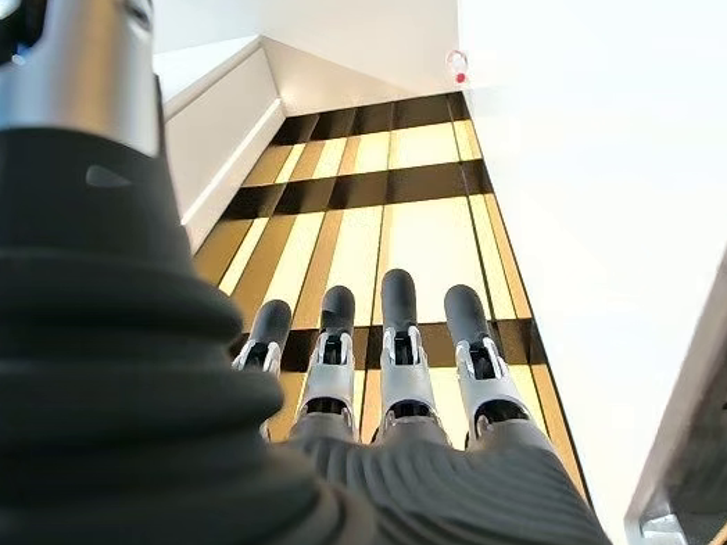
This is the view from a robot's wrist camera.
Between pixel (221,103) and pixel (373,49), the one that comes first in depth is pixel (221,103).
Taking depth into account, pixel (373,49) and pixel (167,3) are 0.79m apart.
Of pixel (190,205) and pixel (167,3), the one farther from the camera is pixel (167,3).
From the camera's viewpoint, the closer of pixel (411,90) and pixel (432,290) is pixel (432,290).
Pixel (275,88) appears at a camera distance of 1.69m.
